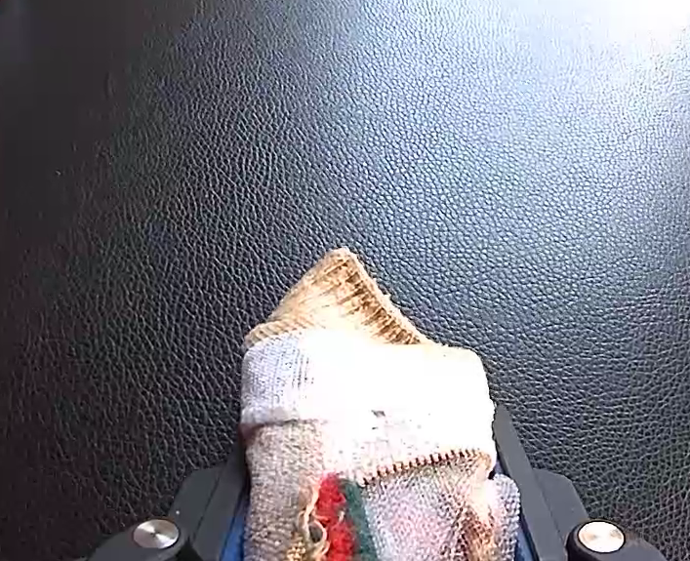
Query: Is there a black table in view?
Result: yes
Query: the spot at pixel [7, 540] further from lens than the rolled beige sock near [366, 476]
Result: yes
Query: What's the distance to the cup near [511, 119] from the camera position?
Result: cup not visible
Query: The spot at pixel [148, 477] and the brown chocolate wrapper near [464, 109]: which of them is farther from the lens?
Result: not in frame
